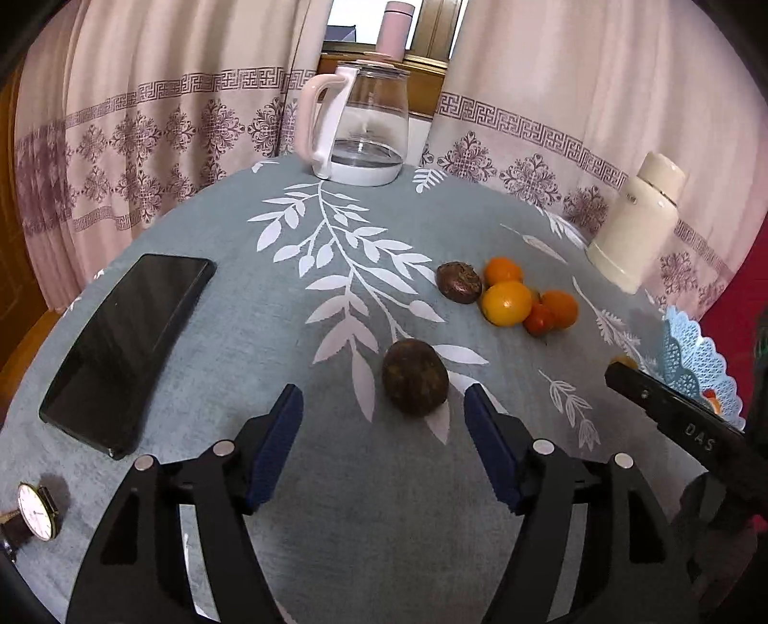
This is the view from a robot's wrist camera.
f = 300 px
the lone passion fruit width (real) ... 3.7 centimeters.
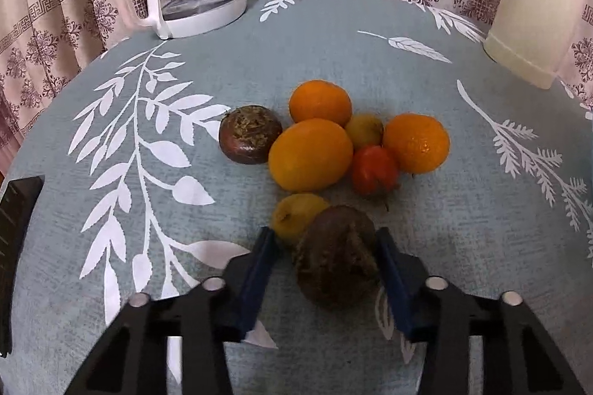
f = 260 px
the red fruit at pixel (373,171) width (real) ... 2.6 centimeters.
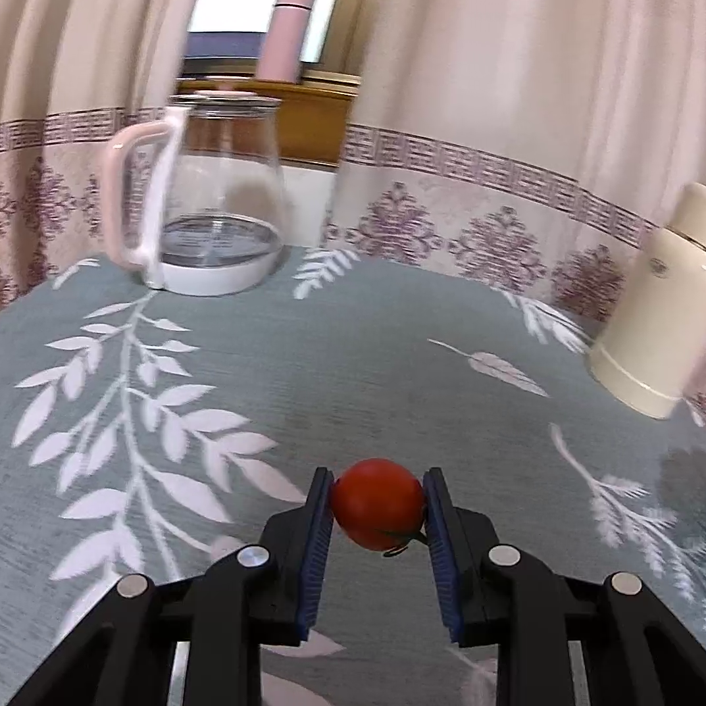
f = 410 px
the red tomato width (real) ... 2.5 centimeters.
